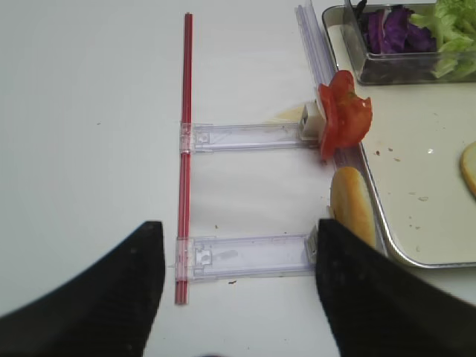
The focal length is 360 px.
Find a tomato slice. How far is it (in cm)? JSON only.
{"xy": [331, 130], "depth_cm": 35.0}
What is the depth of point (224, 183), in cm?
37.7
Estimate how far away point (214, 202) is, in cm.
36.5
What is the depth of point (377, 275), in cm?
8.1
